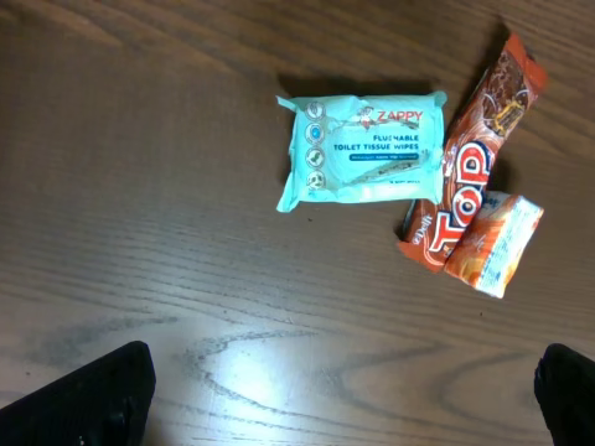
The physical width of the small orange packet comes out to 43 millimetres.
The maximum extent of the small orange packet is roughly 71 millimetres.
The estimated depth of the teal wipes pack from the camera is 275 millimetres.
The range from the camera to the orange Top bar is 297 millimetres.
